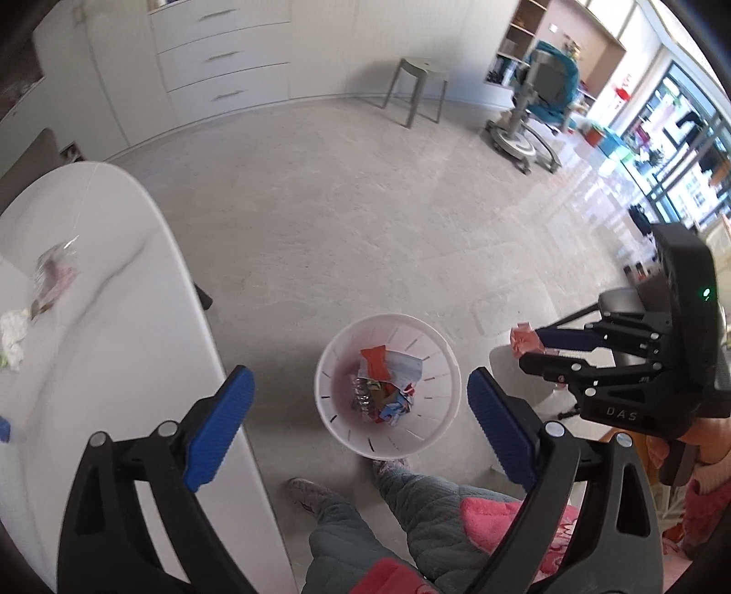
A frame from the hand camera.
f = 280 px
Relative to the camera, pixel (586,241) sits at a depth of 148.4 cm.
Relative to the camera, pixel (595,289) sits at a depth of 132.2 cm.
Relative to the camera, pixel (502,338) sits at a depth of 108.9 cm.
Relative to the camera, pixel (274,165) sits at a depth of 128.5 cm.
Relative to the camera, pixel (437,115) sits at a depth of 166.0 cm.
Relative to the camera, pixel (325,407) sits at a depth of 44.9 cm.
